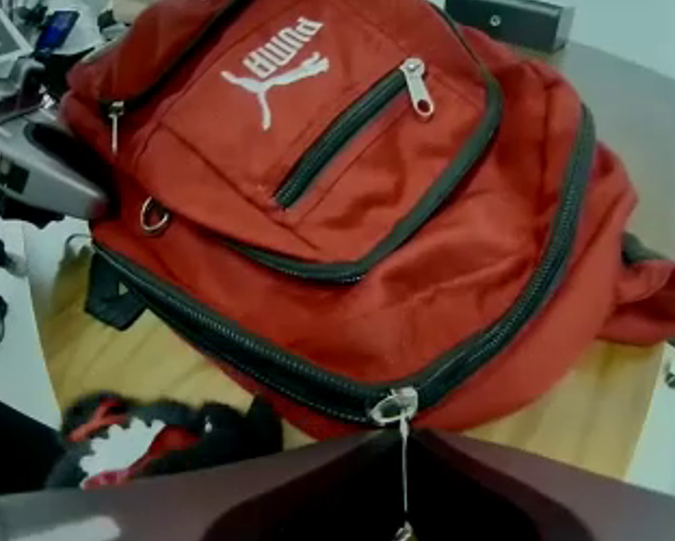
1. what is distance of the point at (643, 319) to the camera
I'd say 12.0 cm.
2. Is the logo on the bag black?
No, the logo is white.
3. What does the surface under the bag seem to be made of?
Light-coloured wood.
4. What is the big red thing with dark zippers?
A backpack.
5. Roughly how far is the backpack at (349, 163) from the point at (485, 78) in the actual scene?
Best guess: 12.0 cm.
